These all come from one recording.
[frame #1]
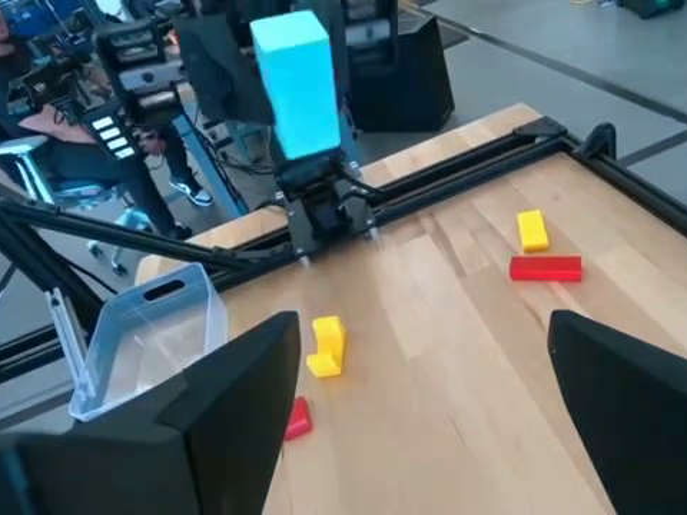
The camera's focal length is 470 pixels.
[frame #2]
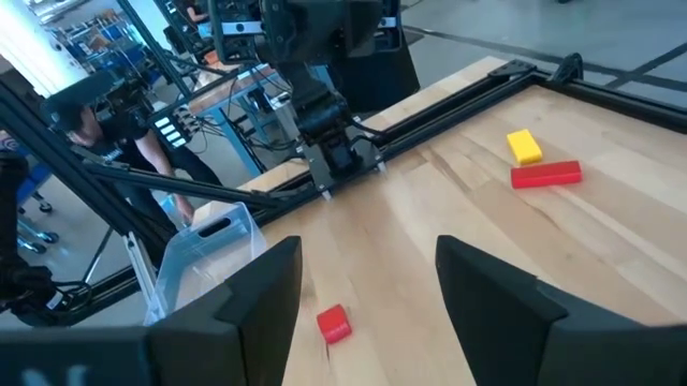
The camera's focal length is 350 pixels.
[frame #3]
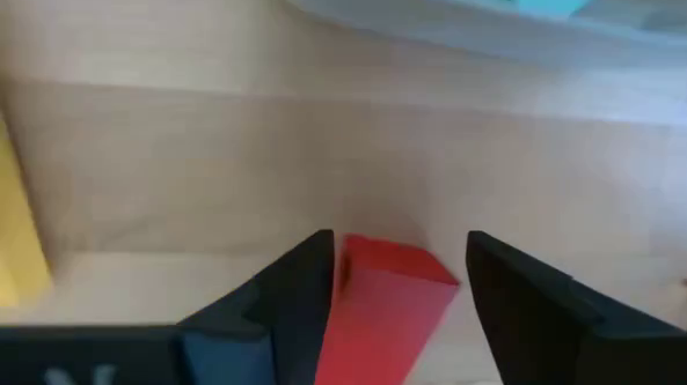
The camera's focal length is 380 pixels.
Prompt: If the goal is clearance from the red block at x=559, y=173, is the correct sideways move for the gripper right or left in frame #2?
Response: left

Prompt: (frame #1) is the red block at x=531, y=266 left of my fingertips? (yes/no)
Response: No.

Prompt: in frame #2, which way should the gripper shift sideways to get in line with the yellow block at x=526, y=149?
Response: right

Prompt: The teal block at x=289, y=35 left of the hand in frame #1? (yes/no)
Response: Yes.

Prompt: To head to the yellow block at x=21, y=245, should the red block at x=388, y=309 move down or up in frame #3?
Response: up

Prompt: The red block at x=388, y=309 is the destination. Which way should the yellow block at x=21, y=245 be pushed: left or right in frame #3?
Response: right

